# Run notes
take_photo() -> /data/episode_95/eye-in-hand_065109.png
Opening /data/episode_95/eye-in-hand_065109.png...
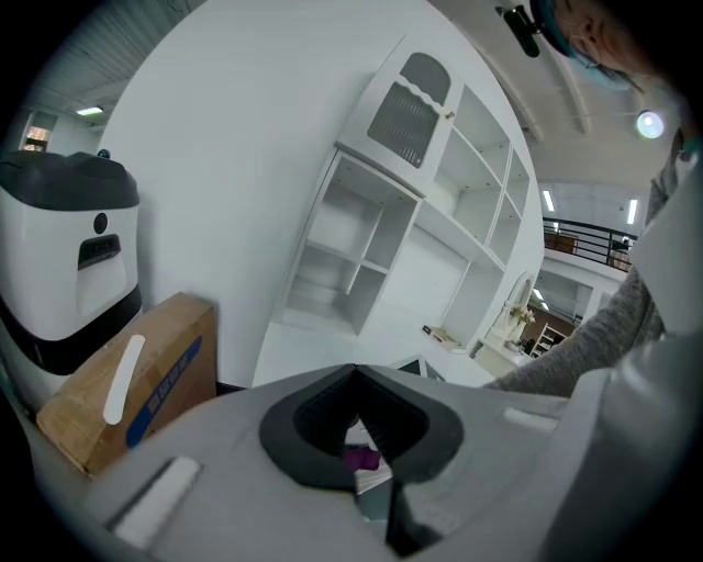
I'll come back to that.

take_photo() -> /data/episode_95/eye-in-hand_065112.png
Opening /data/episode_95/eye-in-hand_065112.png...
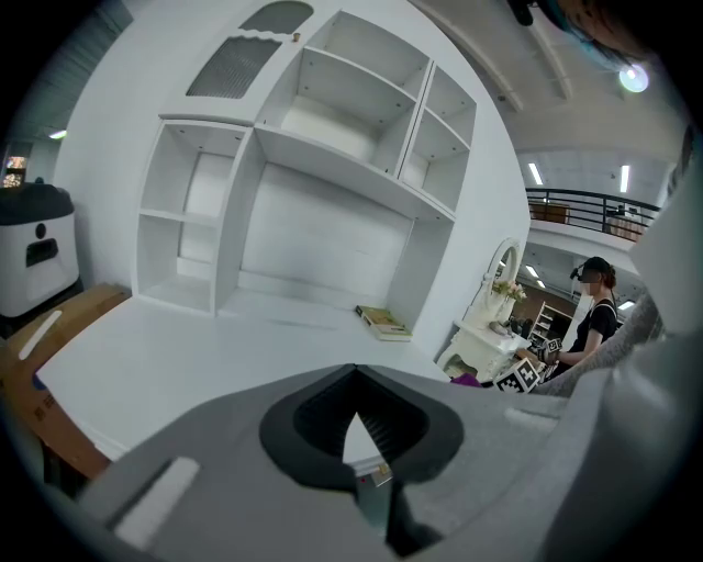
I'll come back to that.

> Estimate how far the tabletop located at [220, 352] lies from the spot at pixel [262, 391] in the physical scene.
They're about 0.357 meters apart.
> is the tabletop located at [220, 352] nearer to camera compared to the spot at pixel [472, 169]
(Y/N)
Y
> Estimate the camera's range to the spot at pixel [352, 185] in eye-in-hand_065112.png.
Estimated at 0.565 meters.
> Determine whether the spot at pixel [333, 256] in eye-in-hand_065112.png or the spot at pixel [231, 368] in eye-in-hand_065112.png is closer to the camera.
The spot at pixel [231, 368] in eye-in-hand_065112.png is in front.
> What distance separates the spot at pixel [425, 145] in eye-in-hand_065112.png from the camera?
About 0.561 meters.
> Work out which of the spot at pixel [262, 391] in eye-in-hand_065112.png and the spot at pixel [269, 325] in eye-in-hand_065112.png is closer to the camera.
The spot at pixel [262, 391] in eye-in-hand_065112.png is closest.
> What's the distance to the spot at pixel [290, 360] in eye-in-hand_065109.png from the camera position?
Estimated at 0.342 meters.
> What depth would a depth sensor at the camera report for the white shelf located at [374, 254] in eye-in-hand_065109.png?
Depth: 0.626 meters.
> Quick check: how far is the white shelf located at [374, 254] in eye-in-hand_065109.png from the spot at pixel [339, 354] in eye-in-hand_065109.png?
0.383 meters or so.
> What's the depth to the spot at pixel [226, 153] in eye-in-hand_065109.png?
0.426 meters, roughly.
